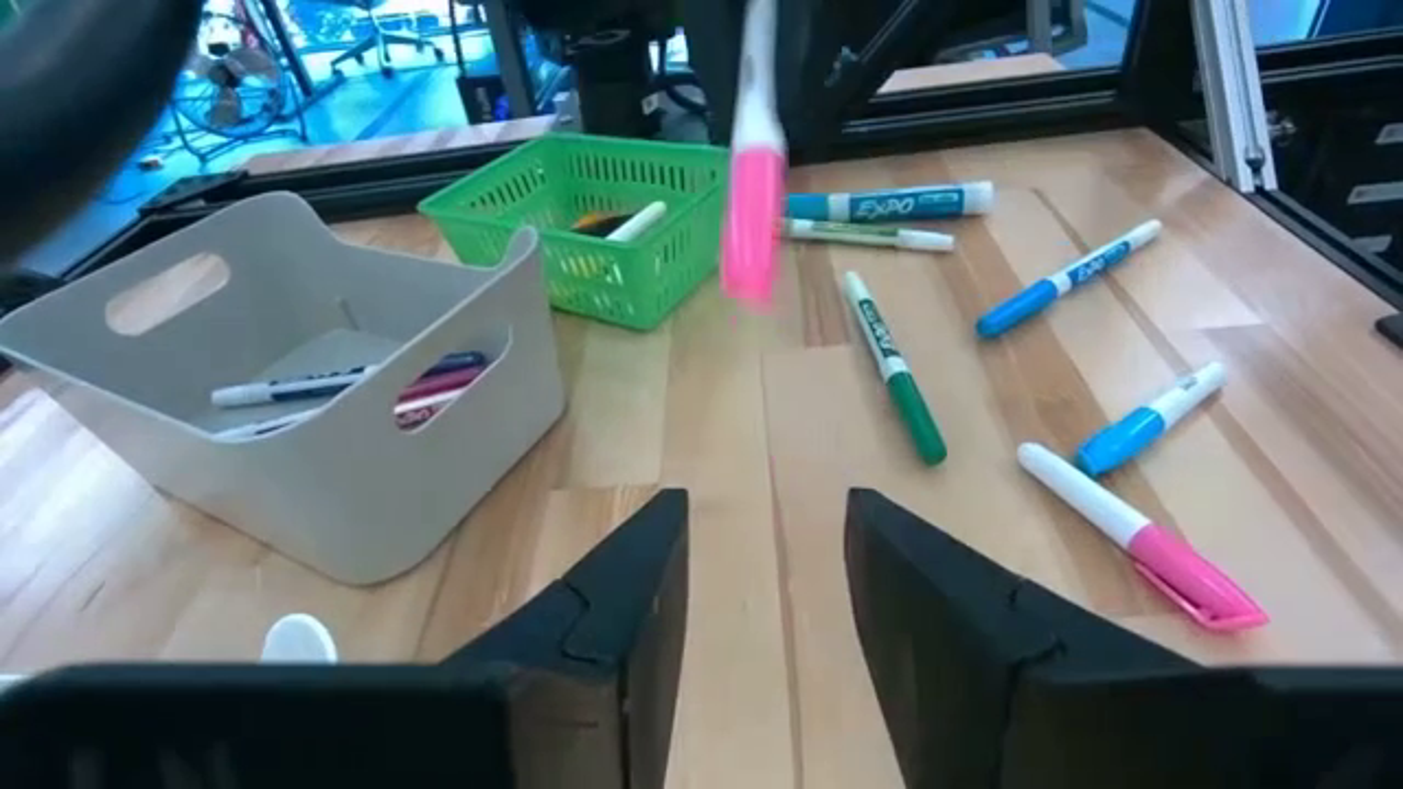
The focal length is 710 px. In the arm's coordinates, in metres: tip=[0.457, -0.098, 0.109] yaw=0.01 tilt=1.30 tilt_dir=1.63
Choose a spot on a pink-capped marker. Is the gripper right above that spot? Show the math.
Pink-capped marker: pixel (757, 132)
Spot straight below the gripper: below the image
Error right in the image ≈ 0.007 m
Error up in the image ≈ 0.087 m
Image right, in the arm's axes = (cos(yaw), sin(yaw)) = (cos(0.01), sin(0.01)) = (1.000, 0.010)
Image up, in the arm's axes = (-sin(yaw), cos(yaw)) = (-0.010, 1.000)
Move = error right × image right + error up × image up = 0.007 × (1.000, 0.010) + 0.087 × (-0.010, 1.000) = (0.006, 0.087) m
Target = tip + move = (0.457, -0.098) + (0.006, 0.087) = (0.463, -0.011) m
Length of the move = √(0.006² + 0.087²) = 0.087 m
Lined up (within 0.02 m)? 0.087 ≥ 0.02, so no
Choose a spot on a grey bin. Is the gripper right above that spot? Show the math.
Grey bin: pixel (347, 489)
Spot straight below the gripper: below the image
Error right in the image ≈ -0.134 m
Error up in the image ≈ 0.086 m
Image right, in the arm's axes = (cos(yaw), sin(yaw)) = (cos(0.01), sin(0.01)) = (1.000, 0.010)
Image up, in the arm's axes = (-sin(yaw), cos(yaw)) = (-0.010, 1.000)
Move = error right × image right + error up × image up = -0.134 × (1.000, 0.010) + 0.086 × (-0.010, 1.000) = (-0.135, 0.085) m
Target = tip + move = (0.457, -0.098) + (-0.135, 0.085) = (0.322, -0.013) m
Length of the move = √((-0.135)² + 0.085²) = 0.160 m
Lined up (within 0.02 m)? 0.160 ≥ 0.02, so no
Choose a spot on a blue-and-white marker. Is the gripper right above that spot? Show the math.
Blue-and-white marker: pixel (937, 200)
Spot straight below the gripper: below the image
Error right in the image ≈ 0.107 m
Error up in the image ≈ 0.319 m
Image right, in the arm's axes = (cos(yaw), sin(yaw)) = (cos(0.01), sin(0.01)) = (1.000, 0.010)
Image up, in the arm's axes = (-sin(yaw), cos(yaw)) = (-0.010, 1.000)
Move = error right × image right + error up × image up = 0.107 × (1.000, 0.010) + 0.319 × (-0.010, 1.000) = (0.104, 0.320) m
Target = tip + move = (0.457, -0.098) + (0.104, 0.320) = (0.561, 0.222) m
Length of the move = √(0.104² + 0.320²) = 0.336 m
Lined up (within 0.02 m)? 0.336 ≥ 0.02, so no
